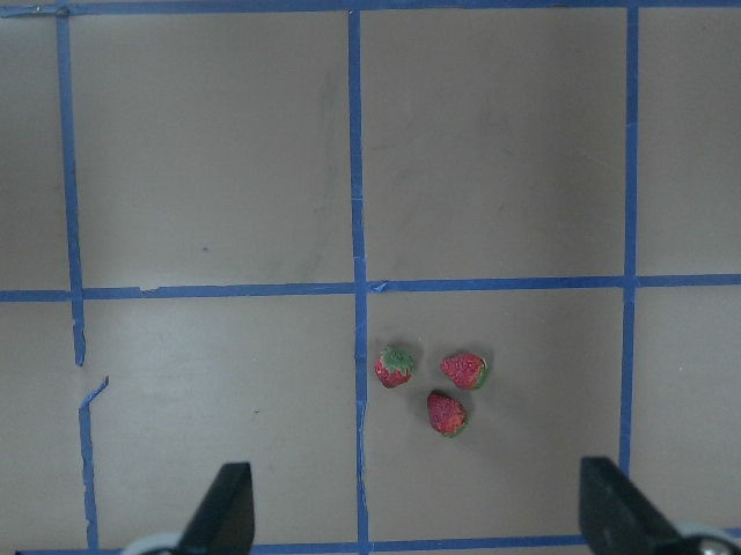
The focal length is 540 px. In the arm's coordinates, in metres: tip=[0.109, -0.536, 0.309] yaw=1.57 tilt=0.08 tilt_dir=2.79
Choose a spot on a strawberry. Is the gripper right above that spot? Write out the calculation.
Strawberry: pixel (395, 367)
Going straight down, the gripper lands at: (380, 336)
Error right in the image ≈ 0.011 m
Error up in the image ≈ -0.022 m
Image right, in the arm's axes = (cos(yaw), sin(yaw)) = (cos(1.57), sin(1.57)) = (0.001, 1.000)
Image up, in the arm's axes = (-sin(yaw), cos(yaw)) = (-1.000, 0.001)
Move = error right × image right + error up × image up = 0.011 × (0.001, 1.000) + (-0.022) × (-1.000, 0.001) = (0.022, 0.011) m
Target = tip + move = (0.109, -0.536) + (0.022, 0.011) = (0.131, -0.525) m
Distance to move = √(0.022² + 0.011²) = 0.025 m
Lined up (within 0.02 m)? 0.025 ≥ 0.02, so no
